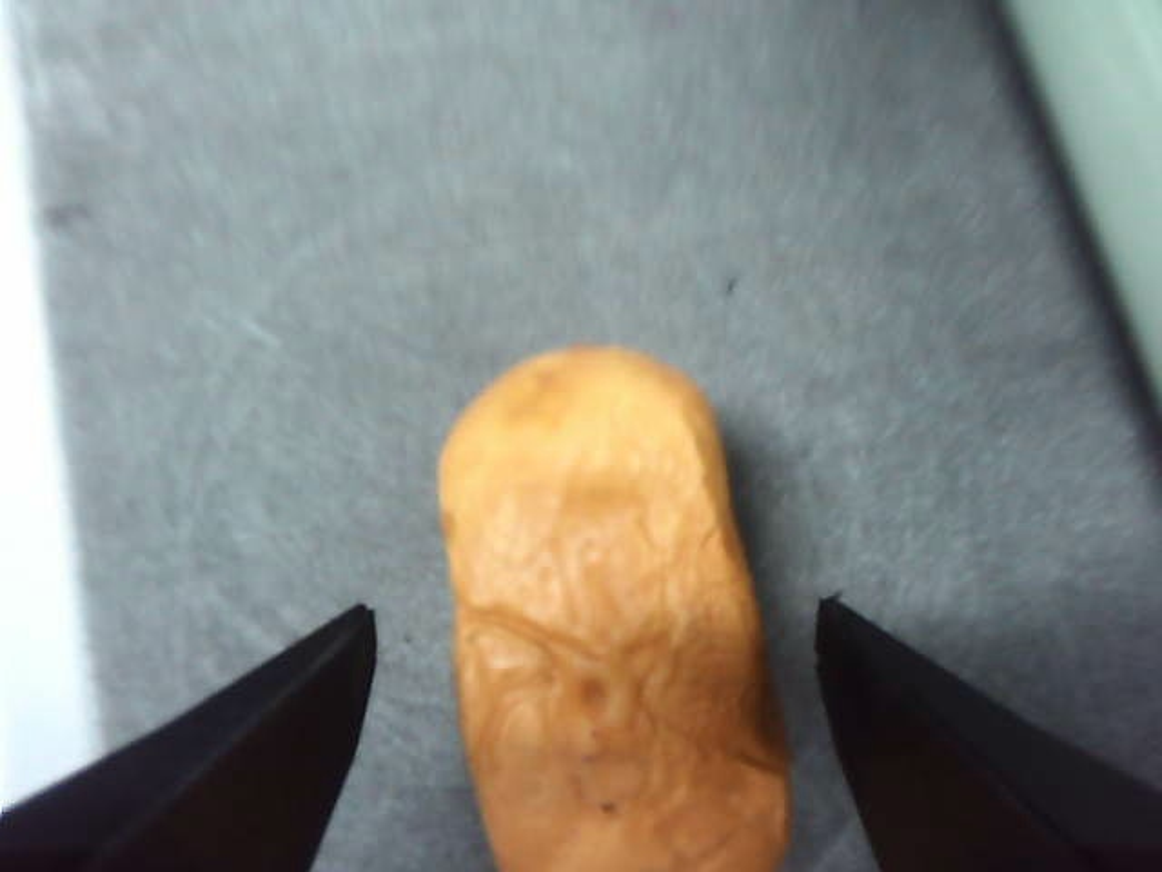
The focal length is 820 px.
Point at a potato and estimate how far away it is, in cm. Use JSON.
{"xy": [610, 618], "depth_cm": 10.6}
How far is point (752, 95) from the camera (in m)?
0.190
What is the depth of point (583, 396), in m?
0.119
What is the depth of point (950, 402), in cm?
17.4
